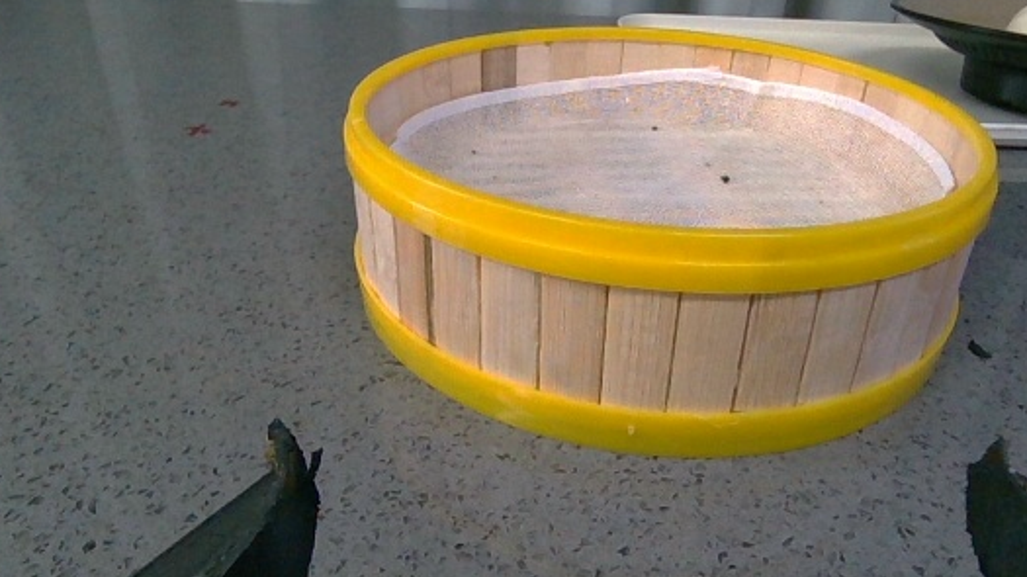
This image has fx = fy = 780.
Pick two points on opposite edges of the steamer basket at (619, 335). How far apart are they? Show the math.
Real size ≈ 17.6 cm
Edge pixels: (358, 223), (965, 261)
Apparent size = sqrt((965 - 358)^2 + (261 - 223)^2) = 608 px
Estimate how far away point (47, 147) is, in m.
0.383
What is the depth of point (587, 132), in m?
0.350
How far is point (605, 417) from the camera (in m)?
0.207
